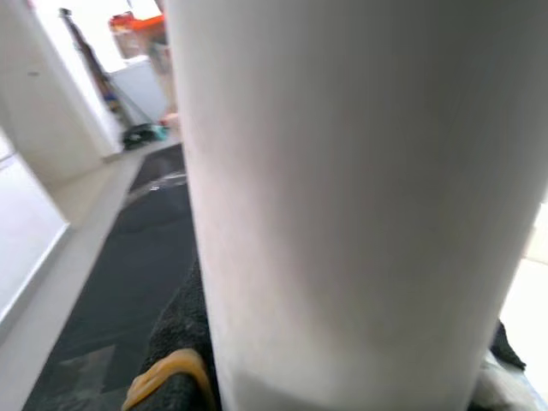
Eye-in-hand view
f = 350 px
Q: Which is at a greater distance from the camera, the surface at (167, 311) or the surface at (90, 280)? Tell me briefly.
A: My answer is the surface at (90, 280).
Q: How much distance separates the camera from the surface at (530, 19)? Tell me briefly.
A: Its depth is about 3.7cm.
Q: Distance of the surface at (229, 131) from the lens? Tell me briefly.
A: Looks like 4.6cm.
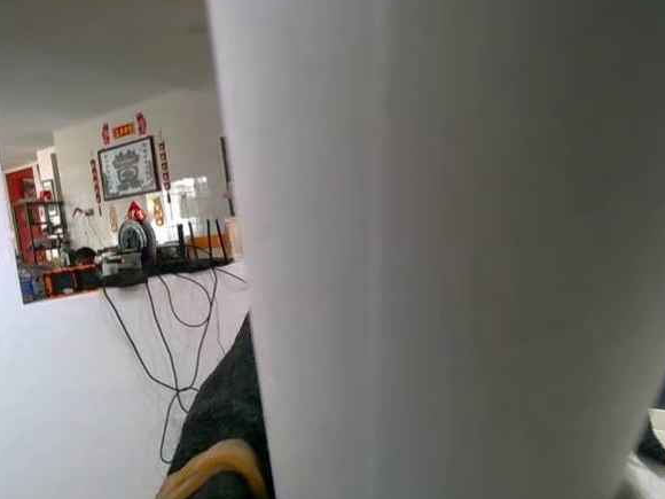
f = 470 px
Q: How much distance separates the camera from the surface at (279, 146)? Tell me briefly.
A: Its depth is about 4.6cm.
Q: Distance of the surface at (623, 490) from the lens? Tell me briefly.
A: Looks like 6.0cm.
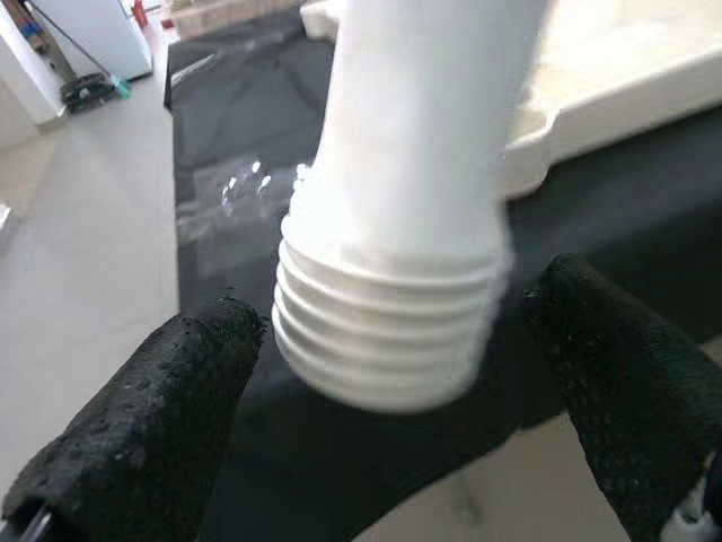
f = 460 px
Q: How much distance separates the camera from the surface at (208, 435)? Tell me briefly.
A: Its depth is about 7.3cm.
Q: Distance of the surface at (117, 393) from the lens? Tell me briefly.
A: Looks like 6.2cm.
